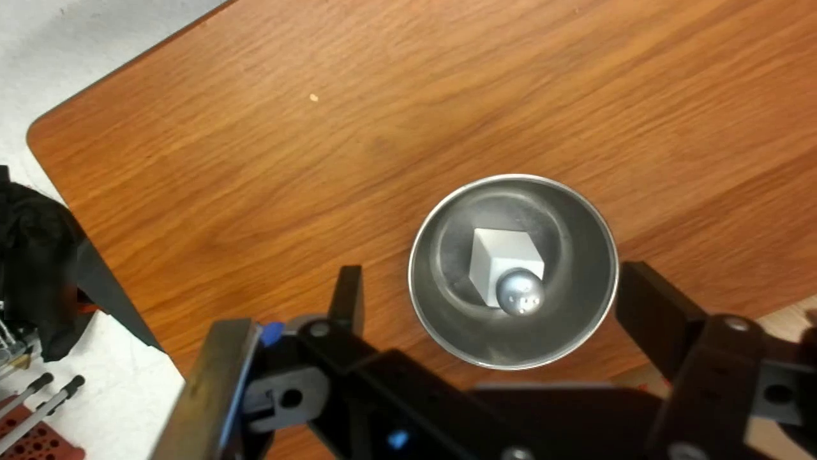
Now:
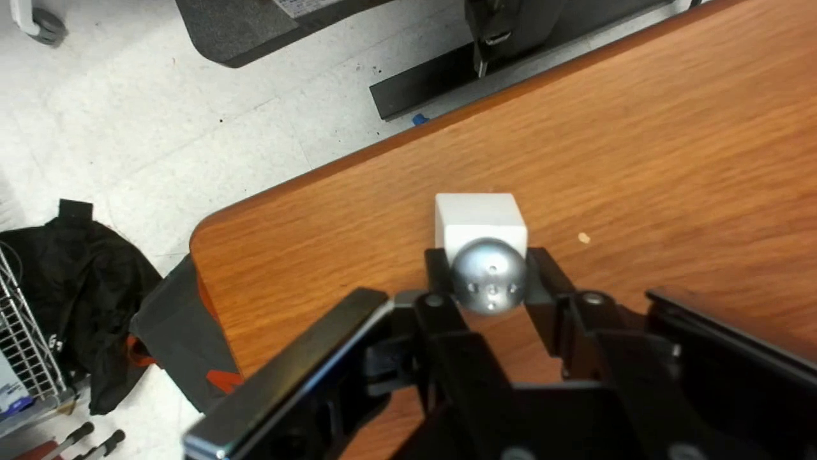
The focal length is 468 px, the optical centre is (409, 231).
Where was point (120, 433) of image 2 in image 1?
[79, 378]
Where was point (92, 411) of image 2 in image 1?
[45, 359]
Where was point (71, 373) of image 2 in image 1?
[20, 330]
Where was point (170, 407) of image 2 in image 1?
[123, 348]
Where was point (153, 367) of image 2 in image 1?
[99, 313]
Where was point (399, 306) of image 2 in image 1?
on the gripper
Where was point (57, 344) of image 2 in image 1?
[0, 303]
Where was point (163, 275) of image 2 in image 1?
hidden
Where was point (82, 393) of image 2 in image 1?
[33, 346]
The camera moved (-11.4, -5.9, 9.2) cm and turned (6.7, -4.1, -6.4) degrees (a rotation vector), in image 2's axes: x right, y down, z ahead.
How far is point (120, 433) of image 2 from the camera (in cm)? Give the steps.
In image 1: (79, 378)
Lens distortion: small
With the camera's turn undone = (79, 378) rotated by (-6.7, 4.1, 6.4) degrees = (98, 395)
Shift in y = 395 − 433 = -38 px
Pixels from centre = 395 − 231 = 164 px
Depth = (focal length × move down − pixels from centre × move ahead) / shift = (468 × (-5.9) − 164 × 9.2) / (-38) = (-2761.2 − 1508.8) / (-38) = -4270 / (-38) = 112.4 cm
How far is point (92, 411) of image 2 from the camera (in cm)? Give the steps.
In image 1: (45, 359)
Lens distortion: small
With the camera's turn undone = (45, 359) rotated by (-6.7, 4.1, 6.4) degrees = (71, 372)
Shift in y = 372 − 411 = -39 px
Pixels from centre = 372 − 231 = 141 px
Depth = (focal length × move down − pixels from centre × move ahead) / shift = (468 × (-5.9) − 141 × 9.2) / (-39) = (-2761.2 − 1297.2) / (-39) = -4058.4 / (-39) = 104.1 cm
